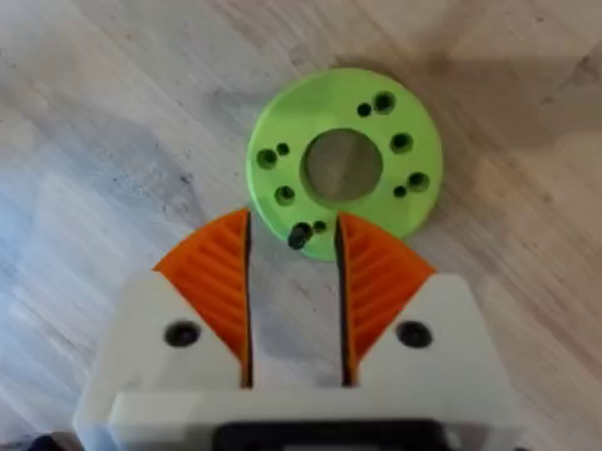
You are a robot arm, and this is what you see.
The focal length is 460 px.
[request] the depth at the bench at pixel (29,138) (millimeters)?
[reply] Estimated at 247 millimeters.
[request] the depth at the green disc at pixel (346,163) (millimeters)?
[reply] Estimated at 230 millimeters.
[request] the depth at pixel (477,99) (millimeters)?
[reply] Estimated at 216 millimeters.
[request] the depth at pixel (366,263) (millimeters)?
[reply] Estimated at 174 millimeters.
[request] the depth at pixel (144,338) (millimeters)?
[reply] Estimated at 133 millimeters.
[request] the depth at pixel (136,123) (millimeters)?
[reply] Estimated at 238 millimeters.
